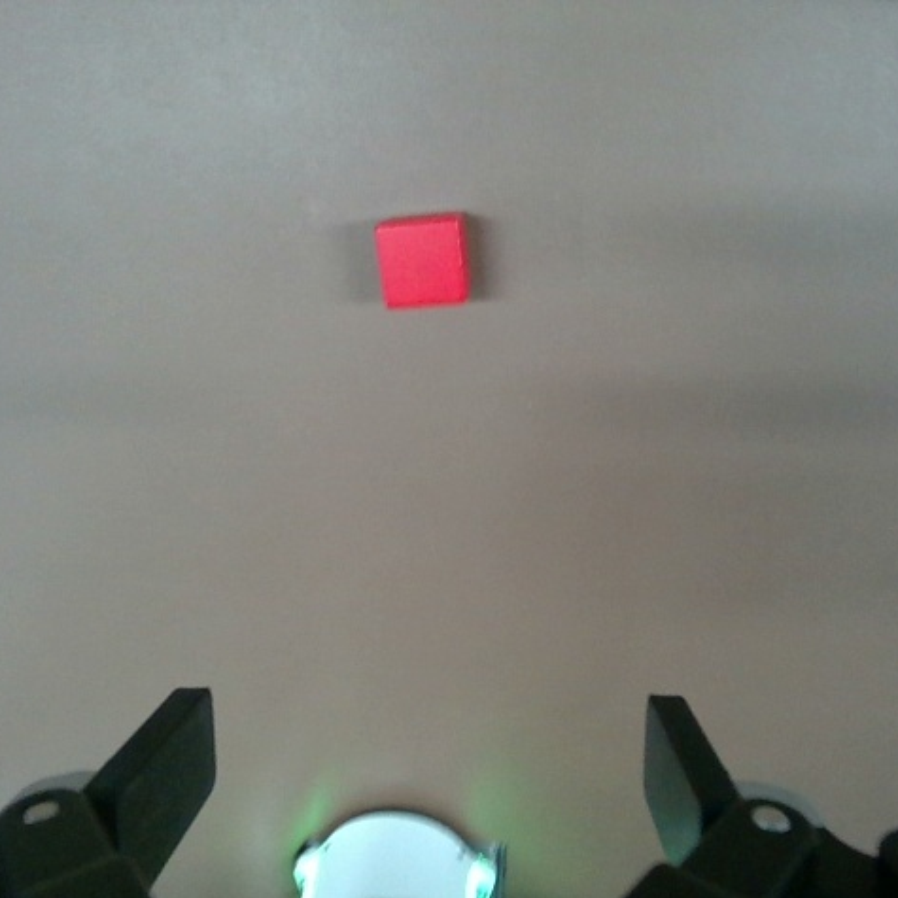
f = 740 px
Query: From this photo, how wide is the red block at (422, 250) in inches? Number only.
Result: 2.0
